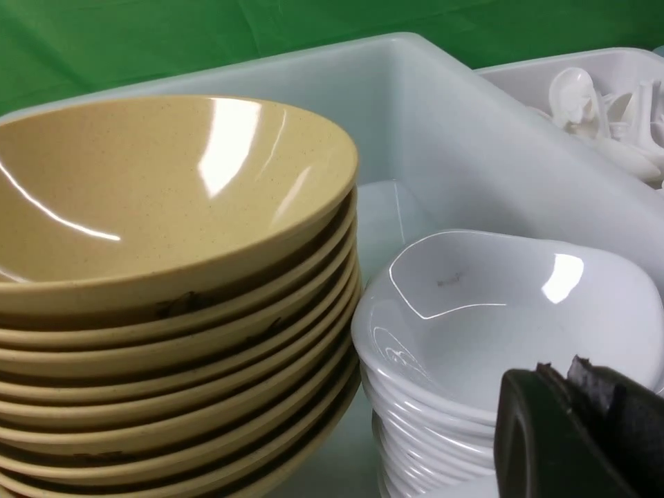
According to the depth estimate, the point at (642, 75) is 25 in from the camera.
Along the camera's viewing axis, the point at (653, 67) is 25 in out.
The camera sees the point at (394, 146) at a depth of 25 in.
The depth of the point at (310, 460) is 14 in.
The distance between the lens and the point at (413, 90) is 23 in.
